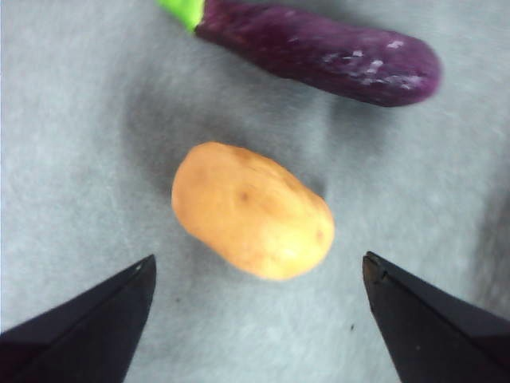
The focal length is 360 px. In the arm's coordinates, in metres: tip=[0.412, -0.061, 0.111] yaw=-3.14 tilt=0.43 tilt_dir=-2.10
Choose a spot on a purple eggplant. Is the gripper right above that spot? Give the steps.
Purple eggplant: pixel (385, 68)
Spot straight below the gripper: (239, 247)
Gap right in the picture ≈ 0.088 m
Gap up in the picture ≈ 0.100 m
Picture right, in the arm's axes = (cos(yaw), sin(yaw)) = (cos(-3.14), sin(-3.14)) = (-1.000, -0.002)
Picture up, in the arm's axes = (-sin(yaw), cos(yaw)) = (0.002, -1.000)
Move = gap right × picture right + gap up × picture up = 0.088 × (-1.000, -0.002) + 0.100 × (0.002, -1.000) = (-0.088, -0.100) m
New position = tip + move = (0.412, -0.061) + (-0.088, -0.100) = (0.324, -0.161) m
Length of the move = √((-0.088)² + (-0.100)²) = 0.133 m
Lined up (within 0.02 m)? 0.133 ≥ 0.02, so no
